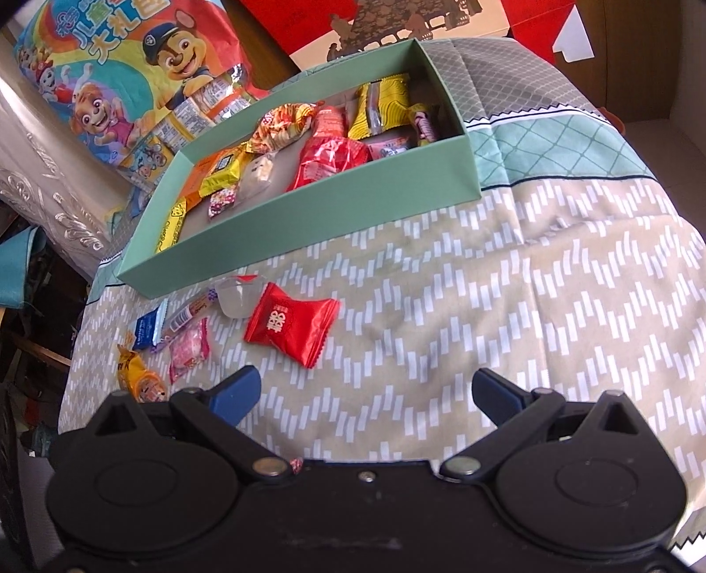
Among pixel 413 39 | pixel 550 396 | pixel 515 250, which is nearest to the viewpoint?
pixel 550 396

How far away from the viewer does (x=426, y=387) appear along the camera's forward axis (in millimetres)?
178

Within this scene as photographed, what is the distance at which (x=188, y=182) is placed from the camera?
404 millimetres

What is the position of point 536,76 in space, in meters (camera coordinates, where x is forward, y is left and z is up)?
(0.274, -0.192, 0.242)

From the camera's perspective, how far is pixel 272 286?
9.84 inches

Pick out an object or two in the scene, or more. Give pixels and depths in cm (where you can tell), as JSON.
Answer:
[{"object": "red printed box", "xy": [441, 26], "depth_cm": 38.4}, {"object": "green box", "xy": [309, 221], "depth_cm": 24.4}, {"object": "red candy pack", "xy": [291, 325], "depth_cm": 22.0}, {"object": "cartoon gift bag", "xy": [132, 70], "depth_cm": 34.4}, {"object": "blue packet", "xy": [148, 328], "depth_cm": 29.6}, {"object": "clear jelly cup", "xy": [238, 295]}]

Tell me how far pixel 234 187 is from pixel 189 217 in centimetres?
9.3

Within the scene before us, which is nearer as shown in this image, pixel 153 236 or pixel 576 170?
pixel 576 170

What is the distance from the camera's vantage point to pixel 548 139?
0.23 metres

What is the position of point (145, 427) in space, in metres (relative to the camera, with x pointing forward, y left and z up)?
(0.061, 0.052, -0.033)

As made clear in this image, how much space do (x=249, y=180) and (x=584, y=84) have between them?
3.092 feet

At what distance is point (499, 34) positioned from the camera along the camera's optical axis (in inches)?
15.12

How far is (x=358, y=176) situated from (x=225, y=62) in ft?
1.23

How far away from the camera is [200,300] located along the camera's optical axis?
27.5 centimetres

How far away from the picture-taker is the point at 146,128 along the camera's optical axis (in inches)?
15.95

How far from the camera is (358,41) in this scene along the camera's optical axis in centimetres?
41.0

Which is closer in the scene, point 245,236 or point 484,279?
point 484,279

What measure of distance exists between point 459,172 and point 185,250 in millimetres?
237
